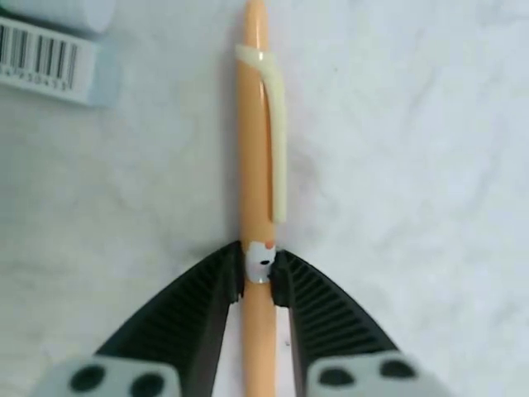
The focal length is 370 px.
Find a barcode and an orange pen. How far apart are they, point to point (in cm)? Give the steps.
Barcode: pixel (41, 59), depth: about 10.7 cm
Orange pen: pixel (259, 87), depth: about 11.5 cm
Difference across the image: about 6.2 cm
Depth difference = 11.5 - 10.7 = 0.8 cm
Distance = sqrt(difference across the image^2 + depth difference^2) = sqrt(6.2^2 + 0.8^2) = 6.3 cm
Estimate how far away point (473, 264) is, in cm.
13.9
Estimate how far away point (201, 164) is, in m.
0.126
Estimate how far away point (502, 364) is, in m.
0.152
